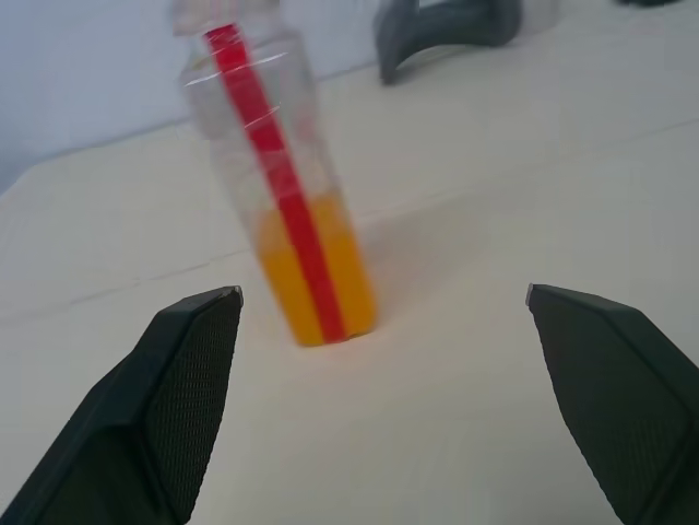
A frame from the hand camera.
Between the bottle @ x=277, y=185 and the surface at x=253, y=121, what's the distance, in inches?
1.0

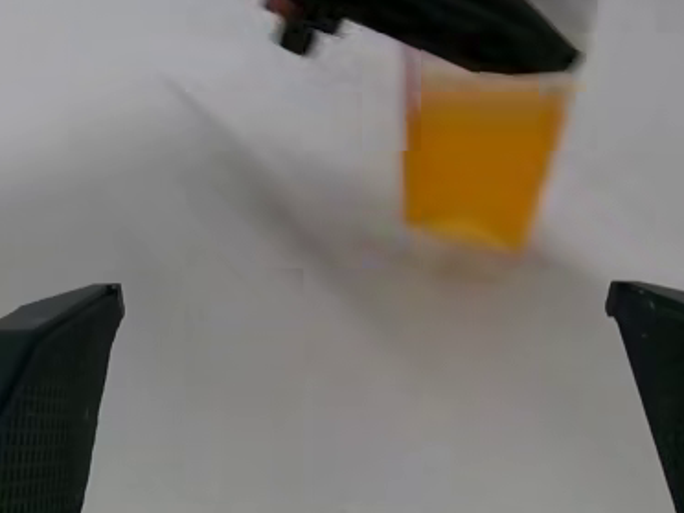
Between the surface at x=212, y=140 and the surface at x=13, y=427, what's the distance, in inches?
12.8

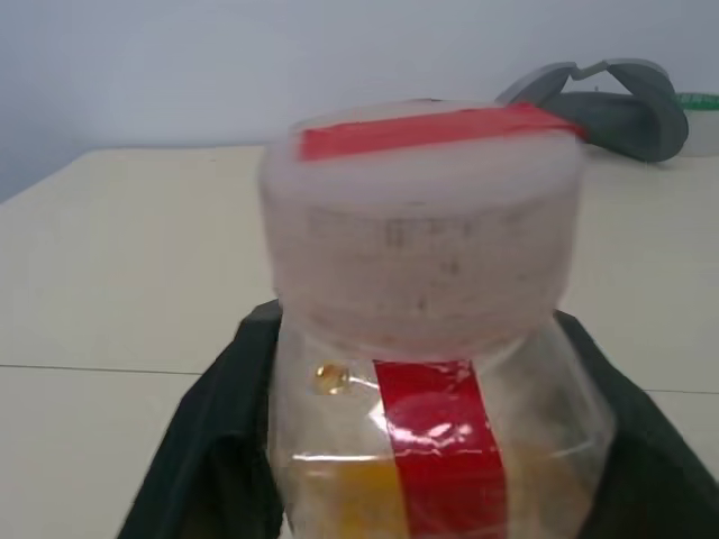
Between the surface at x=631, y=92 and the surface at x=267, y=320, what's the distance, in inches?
17.7

